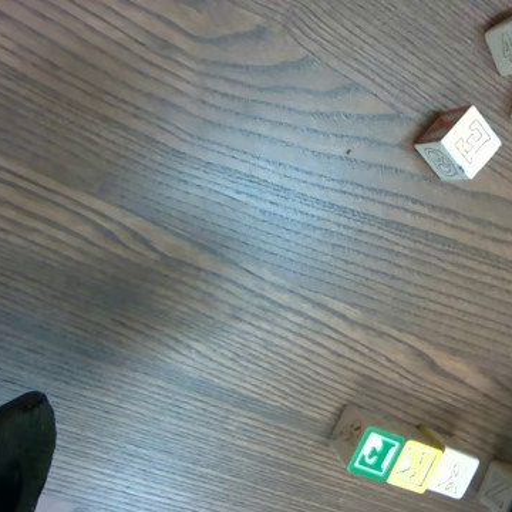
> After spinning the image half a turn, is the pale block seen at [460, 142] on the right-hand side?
No.
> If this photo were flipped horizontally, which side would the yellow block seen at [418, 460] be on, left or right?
Left.
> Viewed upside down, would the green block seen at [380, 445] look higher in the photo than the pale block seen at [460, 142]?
Yes.
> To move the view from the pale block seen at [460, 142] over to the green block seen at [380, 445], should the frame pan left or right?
Left.
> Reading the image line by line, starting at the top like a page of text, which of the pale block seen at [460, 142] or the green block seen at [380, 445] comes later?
The green block.
